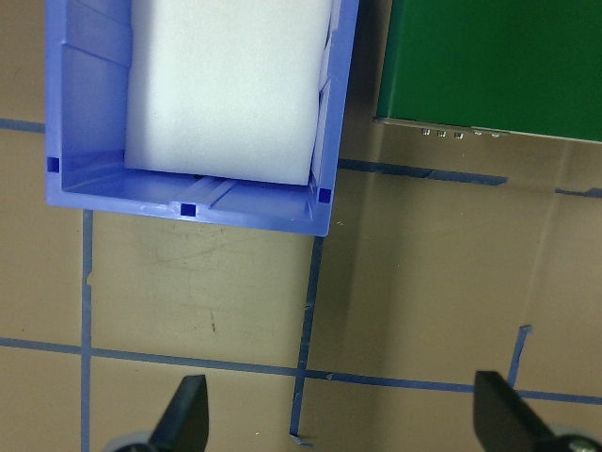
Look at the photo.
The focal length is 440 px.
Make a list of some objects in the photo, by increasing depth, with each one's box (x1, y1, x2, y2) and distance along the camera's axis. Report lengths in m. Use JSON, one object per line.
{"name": "blue plastic bin", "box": [46, 0, 358, 235], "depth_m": 0.312}
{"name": "white foam sheet", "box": [125, 0, 331, 185], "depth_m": 0.386}

